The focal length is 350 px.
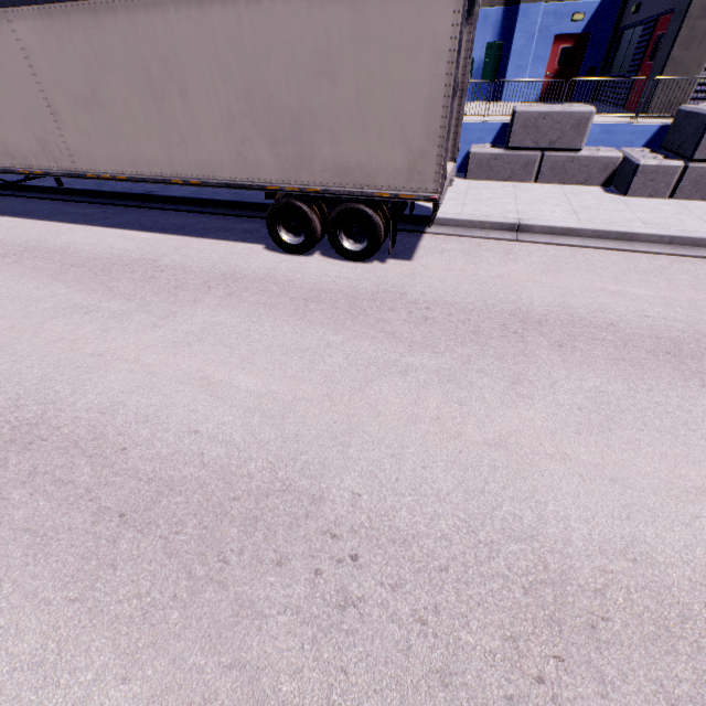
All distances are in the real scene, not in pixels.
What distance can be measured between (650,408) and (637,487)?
115cm

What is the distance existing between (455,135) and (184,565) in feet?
27.6

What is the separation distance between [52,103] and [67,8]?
176 centimetres

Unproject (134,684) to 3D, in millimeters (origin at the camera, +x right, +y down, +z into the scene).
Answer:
(-1311, 1985, 2113)

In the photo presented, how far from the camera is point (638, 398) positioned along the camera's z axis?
12.7 ft

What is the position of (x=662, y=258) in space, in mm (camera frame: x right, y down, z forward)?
(5900, -1798, 6730)

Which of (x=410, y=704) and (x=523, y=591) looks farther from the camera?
(x=523, y=591)

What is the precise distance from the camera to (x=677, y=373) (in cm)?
419

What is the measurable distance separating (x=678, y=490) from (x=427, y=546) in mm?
2268

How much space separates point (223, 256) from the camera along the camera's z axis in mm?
7180

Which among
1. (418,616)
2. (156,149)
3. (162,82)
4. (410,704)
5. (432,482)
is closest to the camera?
(410,704)

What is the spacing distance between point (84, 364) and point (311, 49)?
532 cm

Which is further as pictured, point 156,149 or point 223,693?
point 156,149

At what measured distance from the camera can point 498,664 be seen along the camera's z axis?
215 cm

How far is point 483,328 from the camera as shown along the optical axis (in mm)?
5000

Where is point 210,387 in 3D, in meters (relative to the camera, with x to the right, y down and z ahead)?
(-1.67, 0.41, 4.13)

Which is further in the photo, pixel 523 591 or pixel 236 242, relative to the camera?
pixel 236 242

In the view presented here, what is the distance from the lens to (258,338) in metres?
4.90

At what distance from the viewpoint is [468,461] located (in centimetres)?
329

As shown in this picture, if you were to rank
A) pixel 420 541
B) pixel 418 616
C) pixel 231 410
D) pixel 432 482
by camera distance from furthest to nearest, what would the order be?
pixel 231 410 → pixel 432 482 → pixel 420 541 → pixel 418 616

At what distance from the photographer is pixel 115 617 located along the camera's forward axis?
238 centimetres

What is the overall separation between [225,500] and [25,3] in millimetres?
8675

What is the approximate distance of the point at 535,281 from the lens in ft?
19.9
